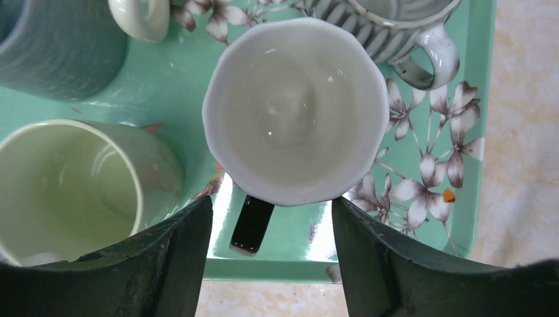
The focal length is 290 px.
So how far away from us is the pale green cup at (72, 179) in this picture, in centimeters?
The pale green cup at (72, 179) sits about 20.9 centimeters away.
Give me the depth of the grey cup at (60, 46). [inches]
Estimated at 6.7 inches.
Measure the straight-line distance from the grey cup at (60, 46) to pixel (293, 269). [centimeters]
Looks like 23.0 centimeters.
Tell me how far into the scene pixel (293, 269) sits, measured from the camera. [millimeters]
Close to 245 millimeters.
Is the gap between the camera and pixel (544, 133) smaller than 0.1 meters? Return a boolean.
False
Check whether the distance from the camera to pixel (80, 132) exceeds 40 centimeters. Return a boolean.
False
